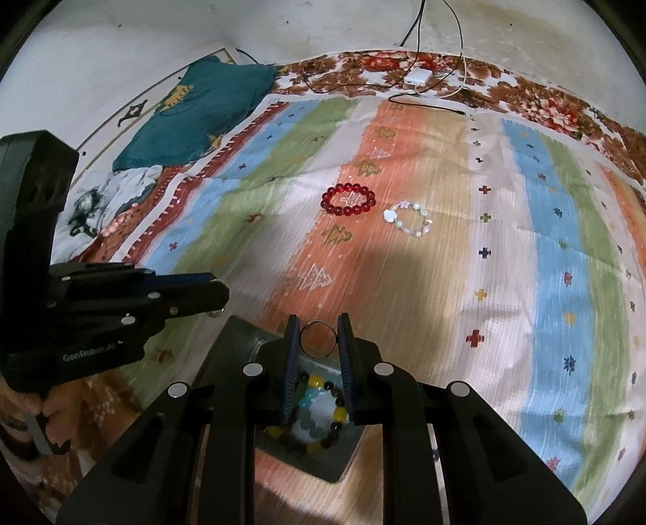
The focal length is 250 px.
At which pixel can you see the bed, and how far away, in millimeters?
[444, 283], 254 millimeters

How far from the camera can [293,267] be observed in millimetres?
306

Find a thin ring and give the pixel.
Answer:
(318, 338)

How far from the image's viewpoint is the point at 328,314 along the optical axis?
261 millimetres

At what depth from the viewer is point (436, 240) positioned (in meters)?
0.286

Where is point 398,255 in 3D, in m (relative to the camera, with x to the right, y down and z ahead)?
(0.091, -0.011, 0.287)

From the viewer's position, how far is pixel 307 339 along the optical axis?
0.818 feet

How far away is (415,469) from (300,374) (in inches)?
7.54

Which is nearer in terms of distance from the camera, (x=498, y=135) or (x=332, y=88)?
(x=498, y=135)

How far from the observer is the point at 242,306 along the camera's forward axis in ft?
0.934

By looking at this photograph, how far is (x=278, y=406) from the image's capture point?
0.224ft

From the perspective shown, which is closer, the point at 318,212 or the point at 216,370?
the point at 216,370

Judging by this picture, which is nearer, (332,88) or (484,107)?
(484,107)

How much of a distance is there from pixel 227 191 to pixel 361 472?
469mm

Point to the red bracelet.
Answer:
[348, 199]

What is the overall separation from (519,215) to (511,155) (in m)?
0.186

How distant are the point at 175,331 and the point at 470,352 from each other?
34.7 centimetres

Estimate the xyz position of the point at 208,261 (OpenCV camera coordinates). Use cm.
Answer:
(-16.8, -0.5, 33.9)

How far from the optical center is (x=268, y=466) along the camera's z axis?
0.570 feet

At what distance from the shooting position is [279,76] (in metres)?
0.764

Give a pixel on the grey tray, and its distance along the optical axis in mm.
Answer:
(238, 343), 197 mm
